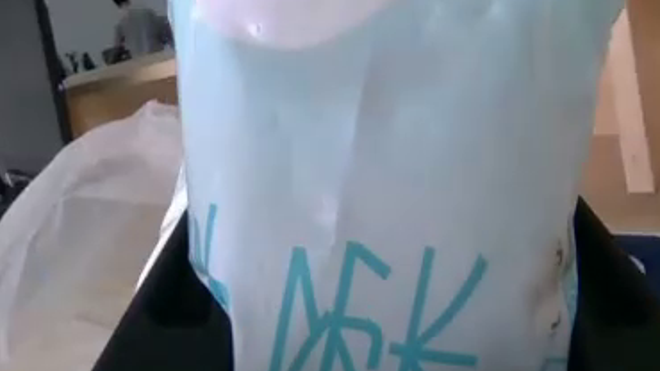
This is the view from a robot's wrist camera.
Compare the spot at column 49, row 68 with the spot at column 49, row 202: which one is closer to the camera?
The spot at column 49, row 202.
Which is the far one, the spot at column 132, row 145 or the spot at column 99, row 107?
The spot at column 99, row 107.
For this image, determine the depth of the spot at column 148, row 191. No need to be exact.
The depth is 546 millimeters.
Taking 1000 millimeters as the threshold, is the spot at column 100, row 175 beyond it from the camera? True or false?
false
The spot at column 100, row 175 from the spot at column 132, row 145, distance? No need to be exact.
I'd say 40 millimeters.
